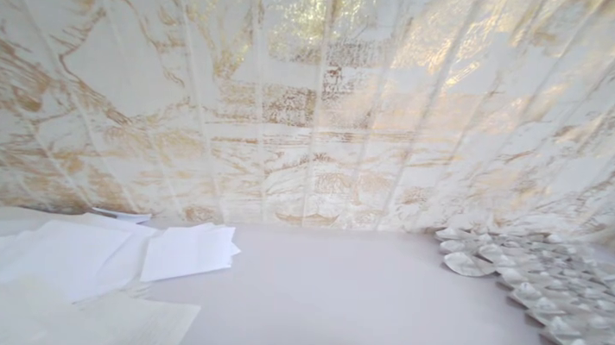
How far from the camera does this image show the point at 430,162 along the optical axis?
1.242 feet

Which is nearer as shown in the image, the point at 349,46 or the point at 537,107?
the point at 349,46

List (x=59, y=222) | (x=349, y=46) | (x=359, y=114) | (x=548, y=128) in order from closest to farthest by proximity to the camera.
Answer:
(x=349, y=46), (x=359, y=114), (x=548, y=128), (x=59, y=222)

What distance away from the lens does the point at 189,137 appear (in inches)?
13.69

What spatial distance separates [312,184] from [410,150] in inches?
5.99

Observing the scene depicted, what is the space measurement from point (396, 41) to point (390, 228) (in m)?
0.375

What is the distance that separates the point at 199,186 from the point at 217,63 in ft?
0.717

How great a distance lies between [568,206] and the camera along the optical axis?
1.492ft

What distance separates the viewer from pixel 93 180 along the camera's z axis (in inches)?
16.03

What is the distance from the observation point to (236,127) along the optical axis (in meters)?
0.334

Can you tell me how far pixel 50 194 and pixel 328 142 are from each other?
433mm

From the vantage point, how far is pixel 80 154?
0.372 m

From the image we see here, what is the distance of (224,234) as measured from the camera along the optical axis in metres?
0.430

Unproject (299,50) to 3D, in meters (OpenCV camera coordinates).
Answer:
(-0.007, -0.157, 0.277)

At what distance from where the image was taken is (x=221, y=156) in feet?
1.198

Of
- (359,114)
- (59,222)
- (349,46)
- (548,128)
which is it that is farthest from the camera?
(59,222)

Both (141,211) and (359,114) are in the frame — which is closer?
(359,114)

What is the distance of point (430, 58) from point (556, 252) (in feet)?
1.654

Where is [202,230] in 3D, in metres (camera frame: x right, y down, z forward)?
(-0.163, 0.122, 0.434)

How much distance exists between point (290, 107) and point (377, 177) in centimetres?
17.9

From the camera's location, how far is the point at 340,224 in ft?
1.541

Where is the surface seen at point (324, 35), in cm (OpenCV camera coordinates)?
(1.7, -17.1, 26.7)
